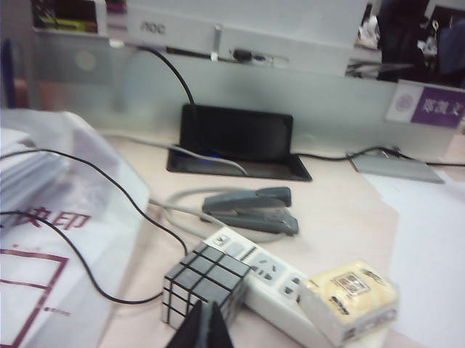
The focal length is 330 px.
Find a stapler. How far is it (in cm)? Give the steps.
Position in the image: (251, 209)
Edge pixels: (203, 211), (288, 211)
Span in pixels = 288 - 203 = 85 px
Real span: about 12.2 cm
Distance = focal length * real span / span in pixels = 330 * 12.2 / 85 = 47.4 cm
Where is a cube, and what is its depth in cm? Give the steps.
Position in the image: (208, 275)
Edge pixels: (166, 273), (237, 310)
Span in pixels = sqrt((237 - 166)^2 + (310 - 273)^2) = 80 px
Real span: about 7.6 cm
Distance = focal length * real span / span in pixels = 330 * 7.6 / 80 = 31.4 cm
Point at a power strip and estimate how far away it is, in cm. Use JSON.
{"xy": [273, 280], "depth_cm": 32.5}
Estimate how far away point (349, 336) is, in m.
0.270
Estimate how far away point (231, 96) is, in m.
0.657
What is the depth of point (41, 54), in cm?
57.6
